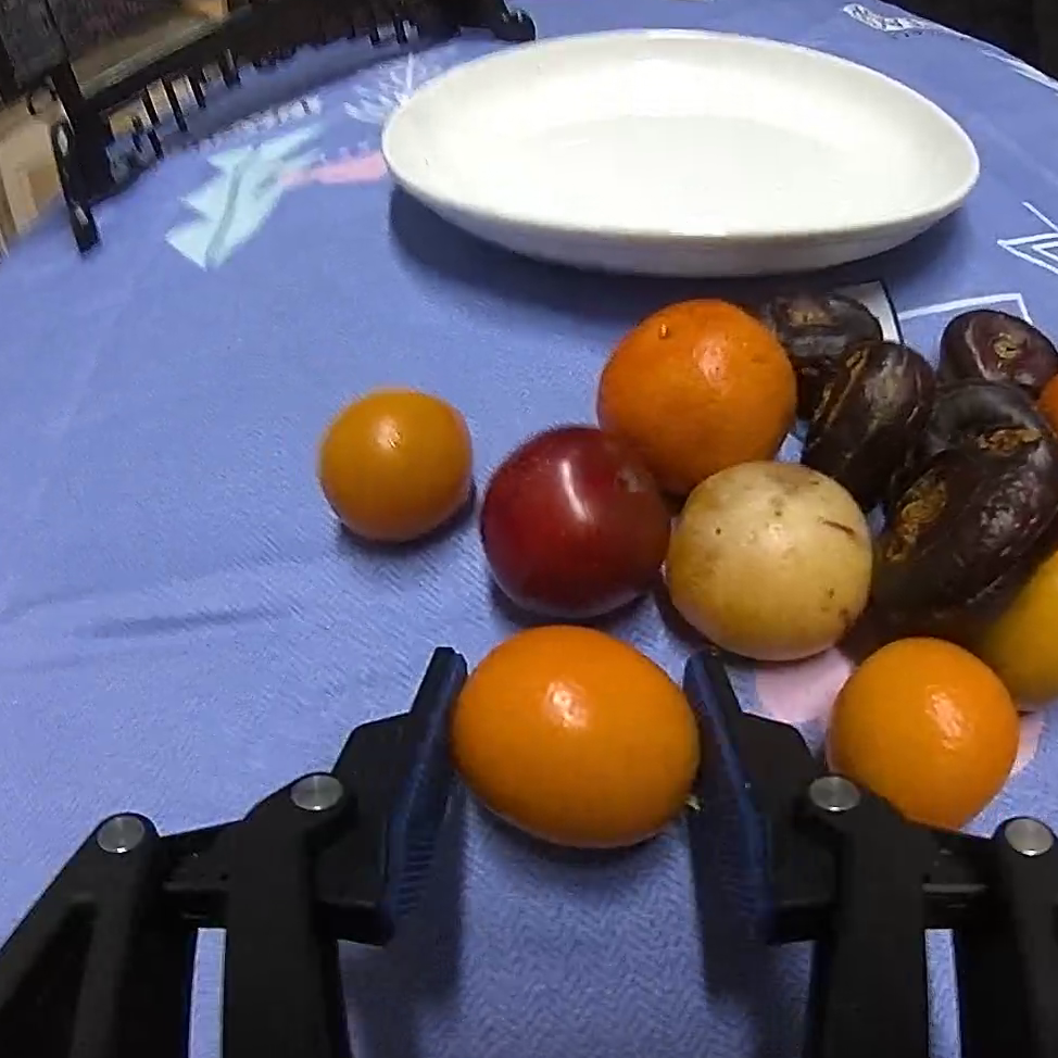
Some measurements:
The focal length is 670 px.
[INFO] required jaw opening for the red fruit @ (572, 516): 3.6 cm
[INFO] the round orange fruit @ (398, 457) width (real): 3.5 cm
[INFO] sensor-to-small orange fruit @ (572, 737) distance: 9.1 cm
